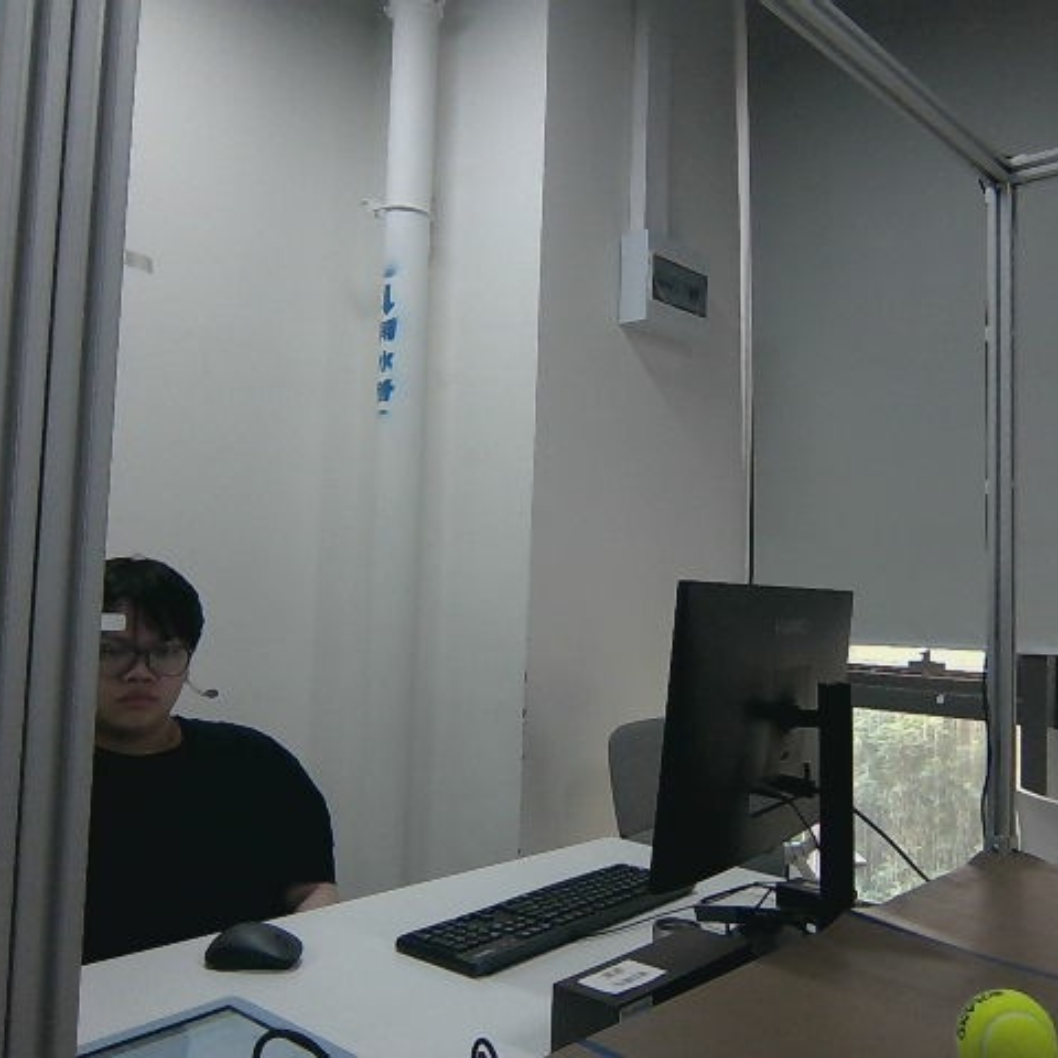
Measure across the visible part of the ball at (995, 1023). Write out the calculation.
Physical size ~ 6.2 cm
Edge pixels: (957, 1023), (1052, 1023)
Size in pixels = 1052 - 957 = 95 px
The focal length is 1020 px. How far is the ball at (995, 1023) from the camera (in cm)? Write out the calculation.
Distance from the camera = focal length * physical size / size in pixels = 1020 * 6.2 / 95 = 66.6 cm
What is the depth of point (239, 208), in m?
2.655
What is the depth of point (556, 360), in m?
2.625
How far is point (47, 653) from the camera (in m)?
0.472
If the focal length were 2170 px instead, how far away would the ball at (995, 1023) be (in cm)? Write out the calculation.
Distance from the camera = focal length * physical size / size in pixels = 2170 * 6.2 / 95 = 141.6 cm
